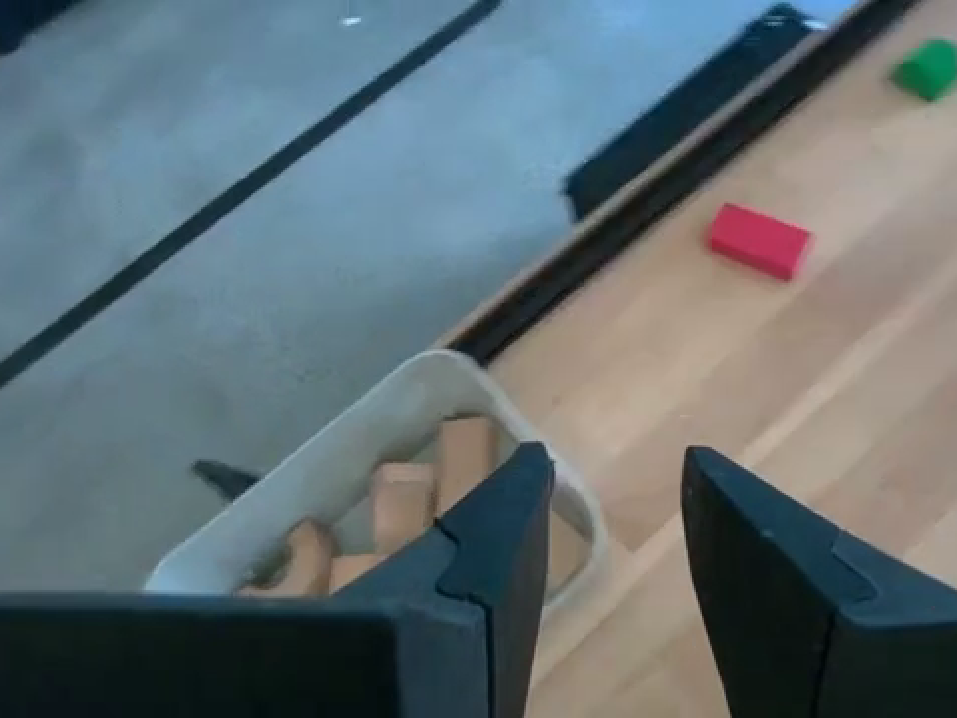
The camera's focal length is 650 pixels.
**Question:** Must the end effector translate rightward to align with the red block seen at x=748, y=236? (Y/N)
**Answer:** Y

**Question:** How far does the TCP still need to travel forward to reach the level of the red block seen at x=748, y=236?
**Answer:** That'd be 31.4 cm.

